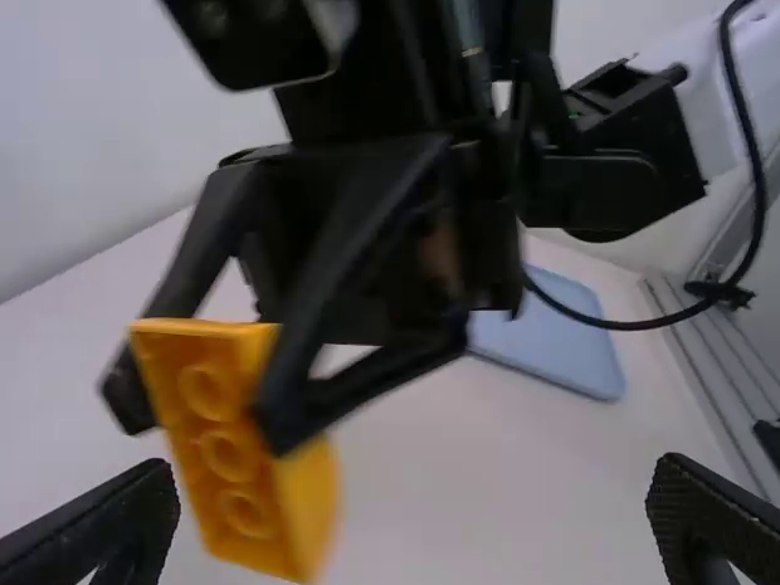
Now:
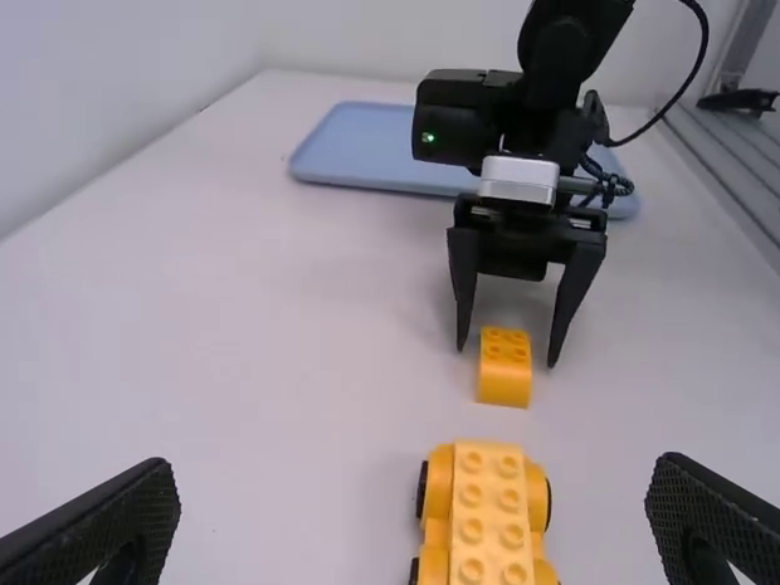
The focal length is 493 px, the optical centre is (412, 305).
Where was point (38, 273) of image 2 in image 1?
[22, 360]
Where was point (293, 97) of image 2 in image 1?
hidden
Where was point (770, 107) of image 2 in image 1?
[746, 304]
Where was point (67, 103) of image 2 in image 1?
[100, 177]
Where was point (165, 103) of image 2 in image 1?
[191, 180]
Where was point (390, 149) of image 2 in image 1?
hidden
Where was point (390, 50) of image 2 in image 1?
hidden
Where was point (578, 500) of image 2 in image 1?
out of view
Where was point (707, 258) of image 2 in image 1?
hidden
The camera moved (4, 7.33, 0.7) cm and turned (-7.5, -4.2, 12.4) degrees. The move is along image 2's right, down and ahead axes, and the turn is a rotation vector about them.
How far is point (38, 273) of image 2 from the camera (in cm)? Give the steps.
In image 1: (22, 360)
Lens distortion: small
Corrected for the turn = (22, 360) rotated by (7.5, 4.2, -12.4) degrees = (95, 368)
Parallax in y = 368 − 273 = 95 px
Pixels from centre = 368 − 305 = 63 px
Depth = (focal length × move down − pixels from centre × move ahead) ÷ parallax = (493 × 7.33 − 63 × 0.7) ÷ 95 = (3613.69 − 44.1) ÷ 95 = 3569.59 ÷ 95 = 37.6 cm
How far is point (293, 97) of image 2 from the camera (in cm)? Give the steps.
In image 1: hidden, so can't triangulate
Depth ≈ 75.2 cm
